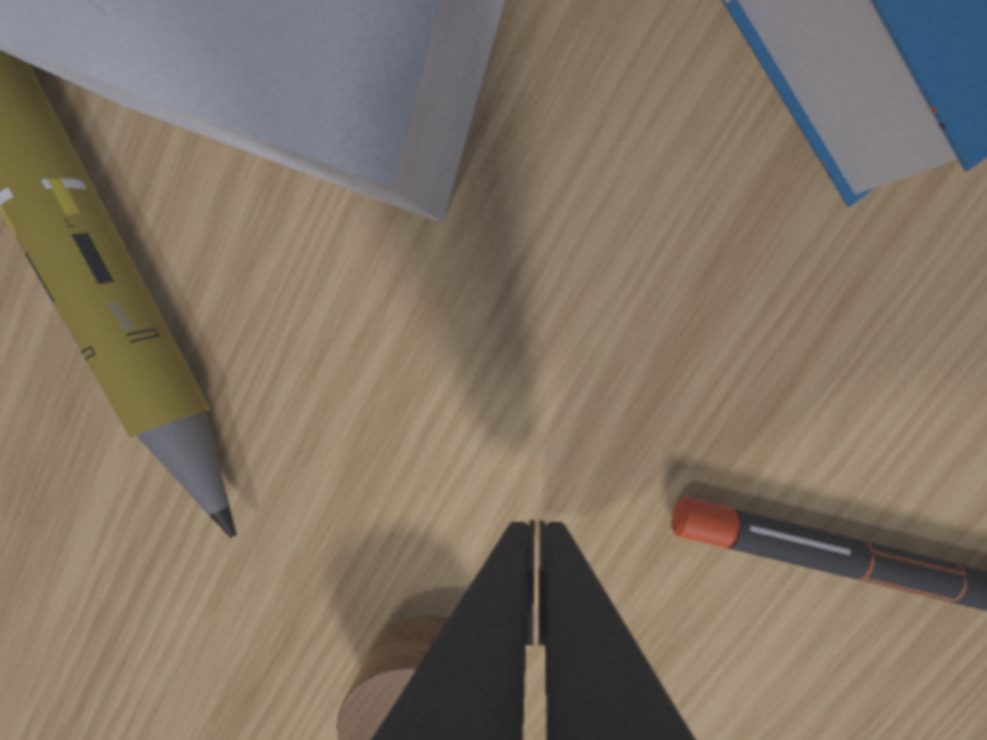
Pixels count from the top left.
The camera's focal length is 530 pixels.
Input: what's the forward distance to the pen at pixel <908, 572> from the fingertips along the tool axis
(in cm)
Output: approximately 0.8 centimetres
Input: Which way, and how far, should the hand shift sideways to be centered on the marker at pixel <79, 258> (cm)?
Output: 8.8 centimetres to the left
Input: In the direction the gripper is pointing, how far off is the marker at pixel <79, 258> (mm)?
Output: approximately 10 millimetres
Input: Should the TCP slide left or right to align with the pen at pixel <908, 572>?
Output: right
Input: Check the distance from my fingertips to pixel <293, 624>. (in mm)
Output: approximately 74 millimetres
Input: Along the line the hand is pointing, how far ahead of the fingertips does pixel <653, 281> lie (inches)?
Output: approximately 0.9 inches
